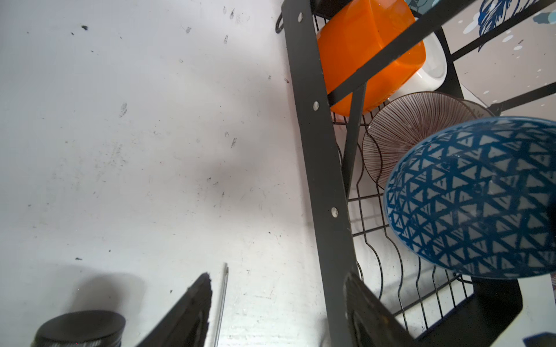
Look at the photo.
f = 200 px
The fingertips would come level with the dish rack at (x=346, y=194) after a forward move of 3 inches.
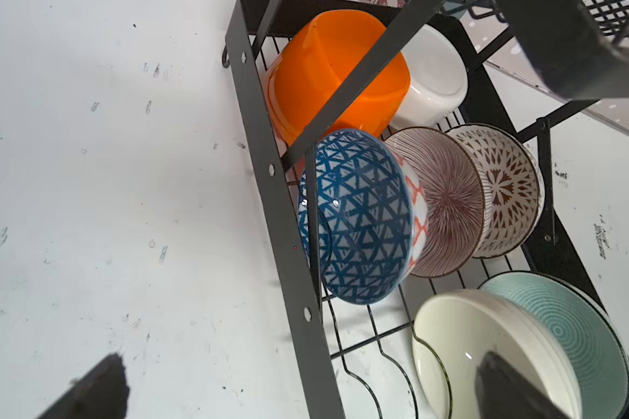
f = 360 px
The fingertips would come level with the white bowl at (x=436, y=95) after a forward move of 11 inches.
